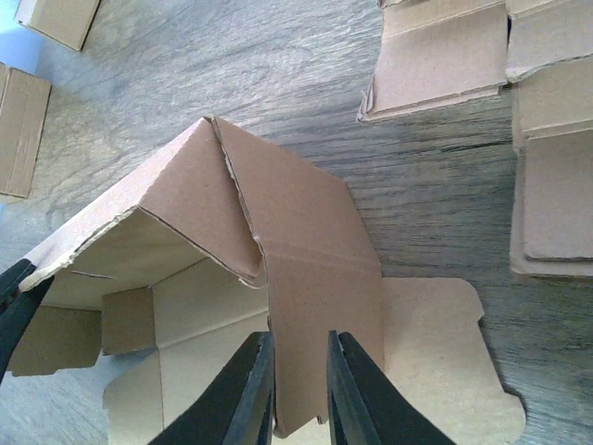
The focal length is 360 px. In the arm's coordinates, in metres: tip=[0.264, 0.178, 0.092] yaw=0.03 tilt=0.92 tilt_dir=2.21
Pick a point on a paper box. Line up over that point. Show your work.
Paper box: pixel (443, 46)
Spot straight below the gripper: (412, 341)
Error right in the image ≈ 0.032 m
Error up in the image ≈ 0.124 m
Image right, in the arm's axes = (cos(yaw), sin(yaw)) = (cos(0.03), sin(0.03)) = (1.000, 0.030)
Image up, in the arm's axes = (-sin(yaw), cos(yaw)) = (-0.030, 1.000)
Move = error right × image right + error up × image up = 0.032 × (1.000, 0.030) + 0.124 × (-0.030, 1.000) = (0.028, 0.125) m
New position = tip + move = (0.264, 0.178) + (0.028, 0.125) = (0.292, 0.303) m
Distance to move = √(0.028² + 0.125²) = 0.128 m
Lined up before moving (within 0.02 m)? 0.128 ≥ 0.02, so no
